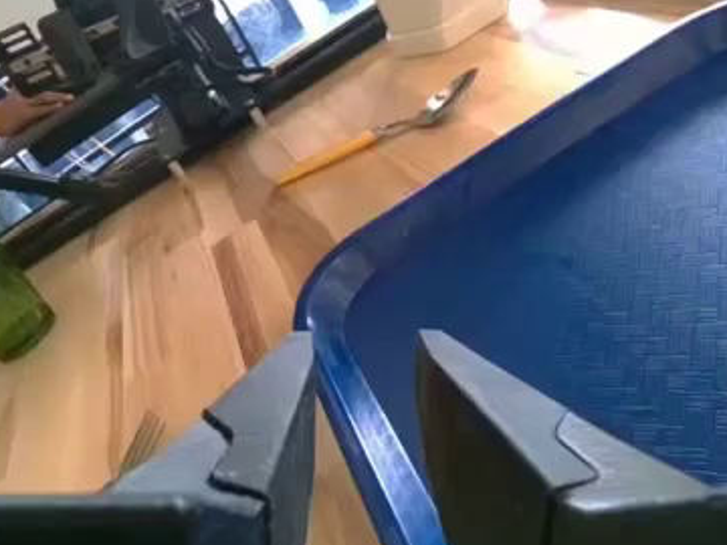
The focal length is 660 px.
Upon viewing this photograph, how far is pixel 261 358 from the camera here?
0.398 meters

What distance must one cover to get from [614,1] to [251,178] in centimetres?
34.3

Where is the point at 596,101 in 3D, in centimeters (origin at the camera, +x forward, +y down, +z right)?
(41.1, -10.5, 14.2)

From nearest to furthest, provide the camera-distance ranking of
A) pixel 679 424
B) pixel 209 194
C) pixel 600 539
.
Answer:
pixel 600 539 → pixel 679 424 → pixel 209 194

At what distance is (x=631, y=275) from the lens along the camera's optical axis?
31.5 cm

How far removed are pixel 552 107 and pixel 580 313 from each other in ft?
0.517

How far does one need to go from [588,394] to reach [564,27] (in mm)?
374

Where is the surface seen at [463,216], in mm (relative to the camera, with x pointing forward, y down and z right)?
(406, -34, 60)

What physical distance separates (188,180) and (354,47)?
242 millimetres

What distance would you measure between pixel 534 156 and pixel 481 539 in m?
0.357

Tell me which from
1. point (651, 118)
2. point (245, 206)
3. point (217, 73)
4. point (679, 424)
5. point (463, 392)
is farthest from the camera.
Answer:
point (217, 73)

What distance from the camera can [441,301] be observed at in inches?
14.16

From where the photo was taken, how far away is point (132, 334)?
1.615 ft

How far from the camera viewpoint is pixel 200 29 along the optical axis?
2.367ft

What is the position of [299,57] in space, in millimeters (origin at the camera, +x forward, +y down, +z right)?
(771, -258, -77)

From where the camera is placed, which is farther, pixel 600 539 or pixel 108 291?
pixel 108 291

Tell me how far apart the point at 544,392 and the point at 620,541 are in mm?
243

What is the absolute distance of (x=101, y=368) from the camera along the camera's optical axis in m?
0.474

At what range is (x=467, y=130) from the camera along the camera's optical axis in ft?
1.607

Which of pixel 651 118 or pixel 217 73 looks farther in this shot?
pixel 217 73

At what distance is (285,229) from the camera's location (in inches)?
19.90

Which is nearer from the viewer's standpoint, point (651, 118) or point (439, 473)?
point (439, 473)

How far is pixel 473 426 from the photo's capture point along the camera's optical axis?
8.1cm
